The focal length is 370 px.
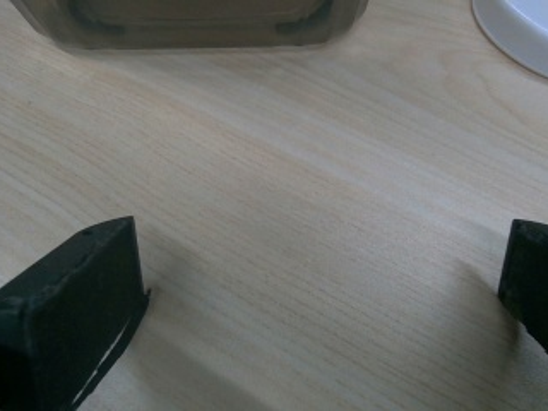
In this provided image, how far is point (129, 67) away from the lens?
138 mm

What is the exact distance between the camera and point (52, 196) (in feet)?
0.37

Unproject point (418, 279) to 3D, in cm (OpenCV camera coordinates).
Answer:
(3.9, 2.0, 9.8)

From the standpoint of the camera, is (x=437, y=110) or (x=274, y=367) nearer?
(x=274, y=367)

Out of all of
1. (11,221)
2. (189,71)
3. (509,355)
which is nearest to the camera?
(509,355)

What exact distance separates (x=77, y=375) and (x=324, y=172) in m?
0.08

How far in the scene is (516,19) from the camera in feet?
0.43

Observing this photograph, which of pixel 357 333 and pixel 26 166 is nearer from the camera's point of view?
pixel 357 333

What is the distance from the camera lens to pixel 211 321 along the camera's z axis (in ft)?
0.31

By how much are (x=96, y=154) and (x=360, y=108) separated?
0.09 meters

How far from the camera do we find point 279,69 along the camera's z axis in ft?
0.44

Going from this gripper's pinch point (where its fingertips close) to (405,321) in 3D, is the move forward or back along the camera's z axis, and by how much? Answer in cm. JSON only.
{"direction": "back", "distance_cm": 1.8}

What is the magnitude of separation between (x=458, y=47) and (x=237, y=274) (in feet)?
0.39

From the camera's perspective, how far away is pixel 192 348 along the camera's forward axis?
92mm

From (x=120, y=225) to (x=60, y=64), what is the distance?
0.317 ft

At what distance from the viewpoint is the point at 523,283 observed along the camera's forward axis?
77 mm

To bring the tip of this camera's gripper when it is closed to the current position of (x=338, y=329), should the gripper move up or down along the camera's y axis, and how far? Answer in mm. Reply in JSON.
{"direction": "down", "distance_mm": 25}

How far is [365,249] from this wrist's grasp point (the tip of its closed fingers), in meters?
0.02

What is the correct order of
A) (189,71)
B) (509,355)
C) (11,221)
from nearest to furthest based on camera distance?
(509,355)
(11,221)
(189,71)

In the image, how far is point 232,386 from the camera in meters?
0.09

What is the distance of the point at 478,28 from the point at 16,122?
173 millimetres

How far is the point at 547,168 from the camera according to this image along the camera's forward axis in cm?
11.3

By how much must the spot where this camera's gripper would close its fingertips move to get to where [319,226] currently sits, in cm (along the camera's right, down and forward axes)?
(0.0, 0.0, -0.6)

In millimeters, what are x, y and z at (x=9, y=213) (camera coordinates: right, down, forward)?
(-77, 2, 111)

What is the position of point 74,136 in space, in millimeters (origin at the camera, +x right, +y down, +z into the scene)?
(-65, -23, 124)

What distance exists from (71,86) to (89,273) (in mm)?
96
